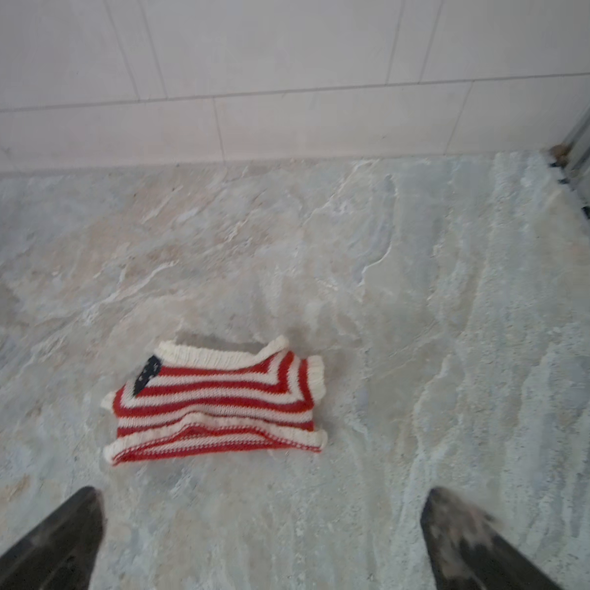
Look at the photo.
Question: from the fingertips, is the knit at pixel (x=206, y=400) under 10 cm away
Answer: nope

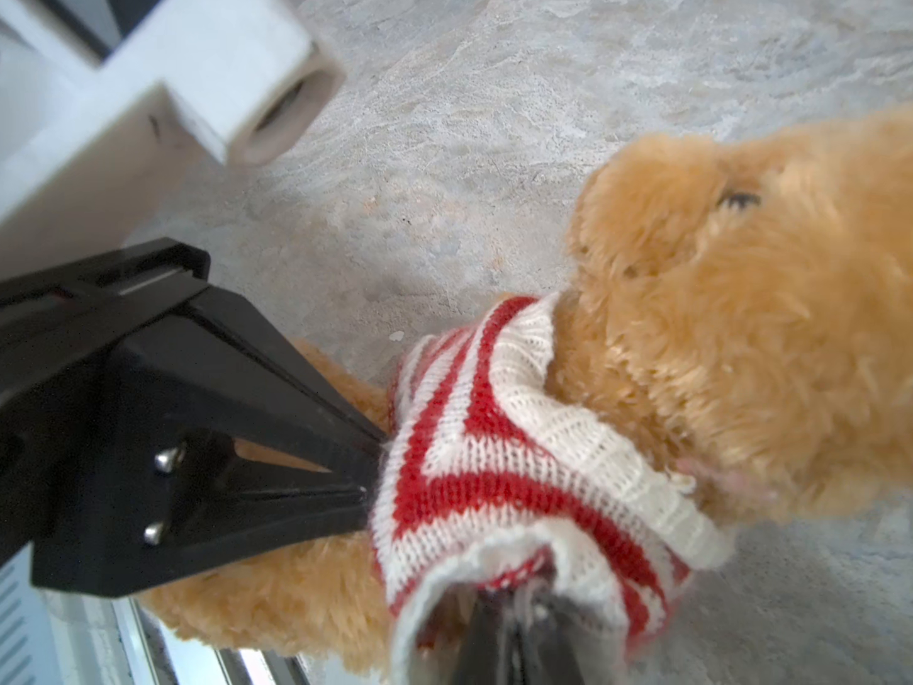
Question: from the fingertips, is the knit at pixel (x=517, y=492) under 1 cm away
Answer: nope

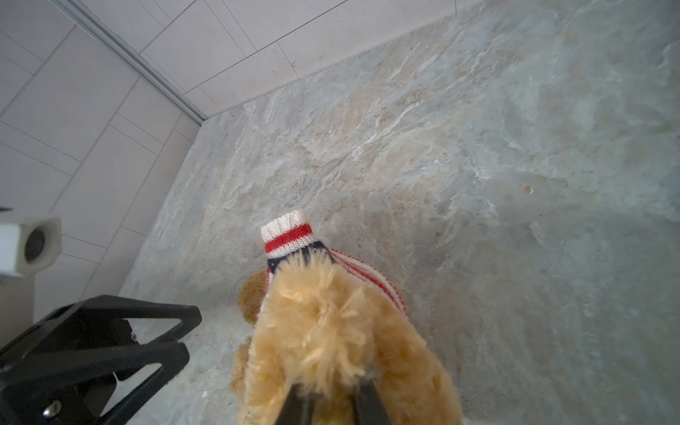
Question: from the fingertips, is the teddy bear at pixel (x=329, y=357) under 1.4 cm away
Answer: nope

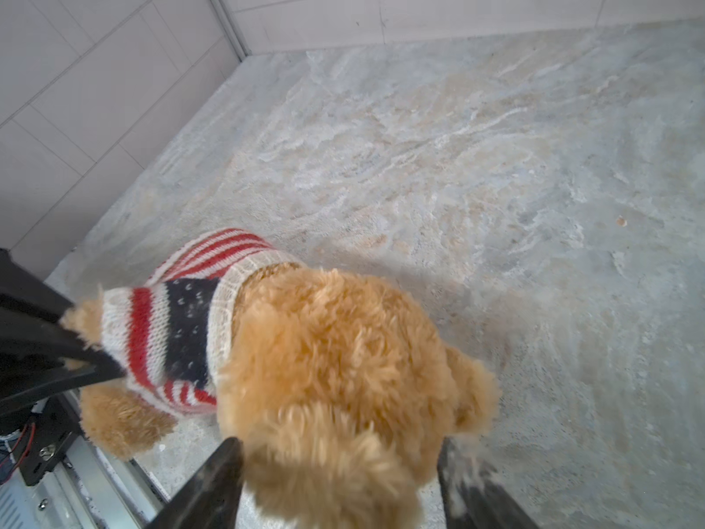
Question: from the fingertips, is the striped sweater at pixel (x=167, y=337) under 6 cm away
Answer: nope

